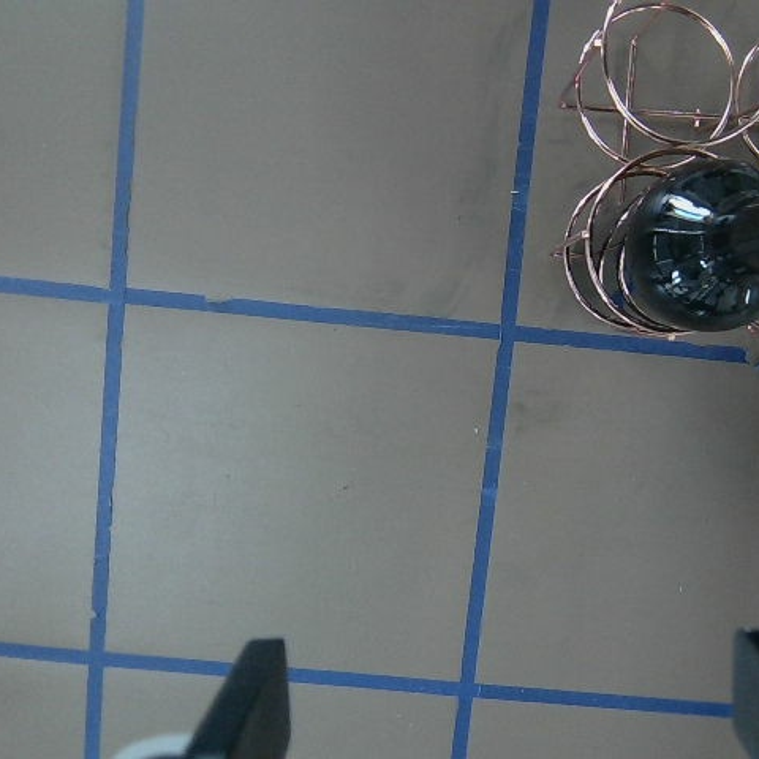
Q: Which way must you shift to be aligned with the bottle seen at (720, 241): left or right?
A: Right.
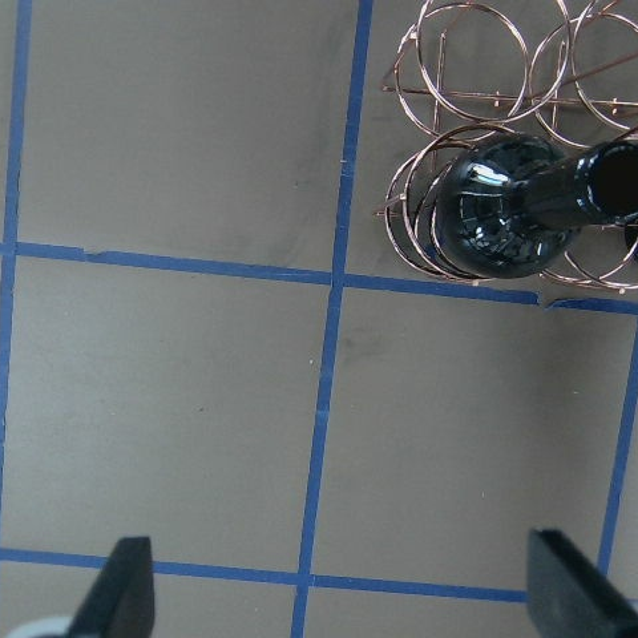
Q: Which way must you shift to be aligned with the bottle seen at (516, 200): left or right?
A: Right.
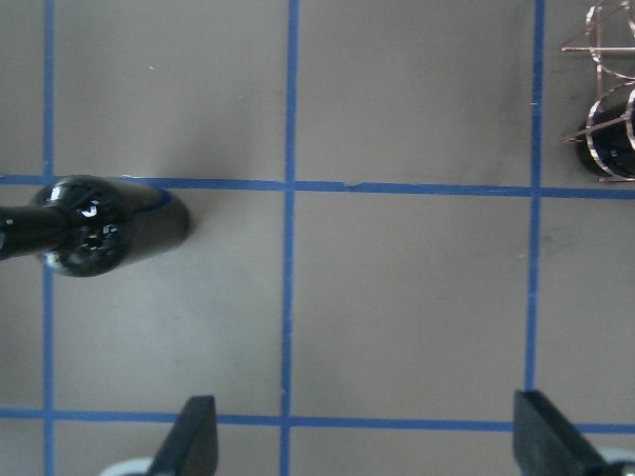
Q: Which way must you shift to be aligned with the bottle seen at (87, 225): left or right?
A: Left.
